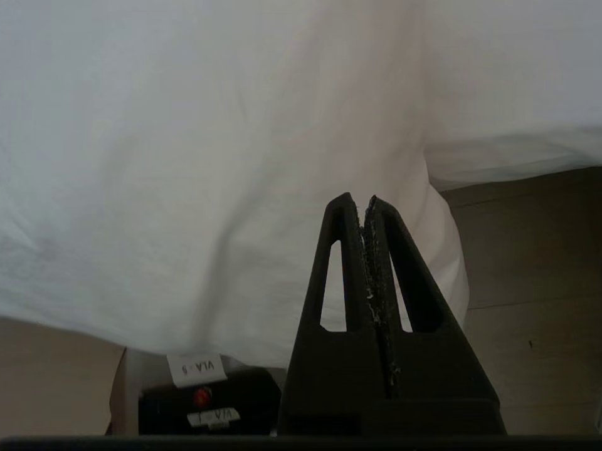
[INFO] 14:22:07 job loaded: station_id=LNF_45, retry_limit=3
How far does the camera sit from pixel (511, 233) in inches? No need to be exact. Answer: Pixel (511, 233) sits about 28 inches away.
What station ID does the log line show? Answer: The station ID is LNF_45.
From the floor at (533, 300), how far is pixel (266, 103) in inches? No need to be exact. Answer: My estimate is 27 inches.
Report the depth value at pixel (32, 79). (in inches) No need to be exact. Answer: The camera is 9 inches from pixel (32, 79).
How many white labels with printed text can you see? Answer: There are two white labels with printed text.
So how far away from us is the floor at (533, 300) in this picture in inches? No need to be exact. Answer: Depth: 27 inches.
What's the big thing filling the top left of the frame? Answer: It's a piece of white fabric, like a sheet.
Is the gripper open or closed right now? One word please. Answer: Closed
